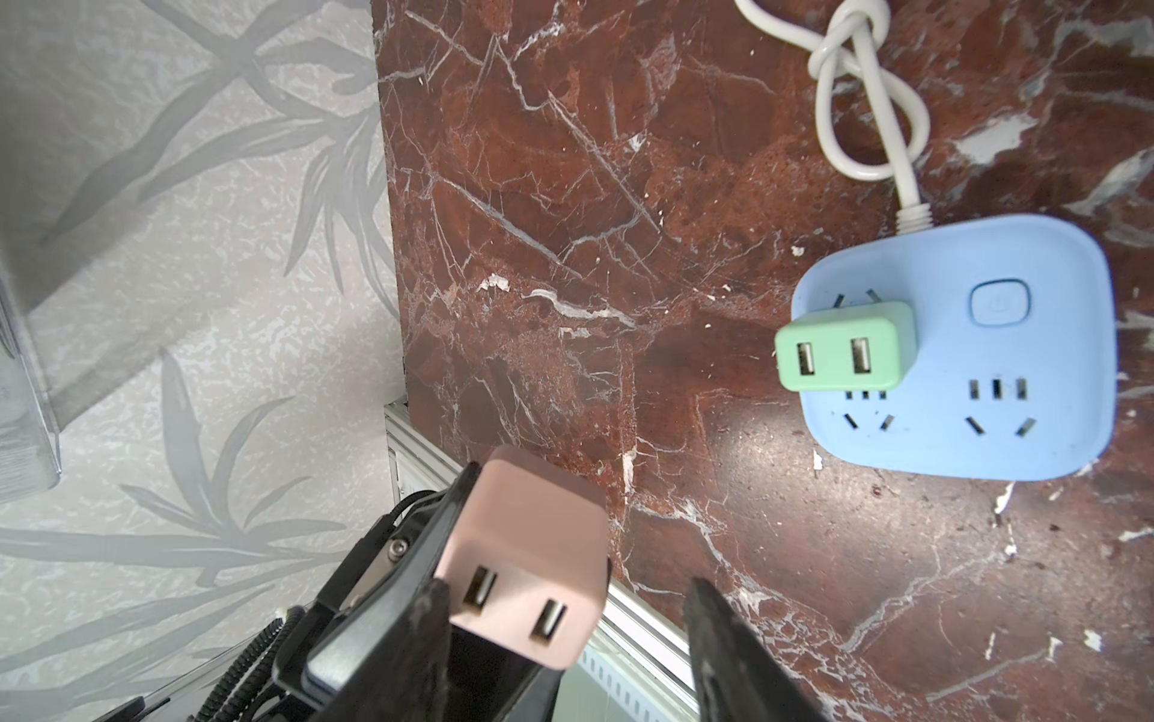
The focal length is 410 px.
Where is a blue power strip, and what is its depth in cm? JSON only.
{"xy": [999, 407], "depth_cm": 16.0}
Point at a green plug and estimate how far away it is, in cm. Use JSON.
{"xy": [843, 349], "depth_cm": 15.2}
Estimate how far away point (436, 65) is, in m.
0.40
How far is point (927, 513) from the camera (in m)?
0.21
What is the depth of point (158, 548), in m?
0.51
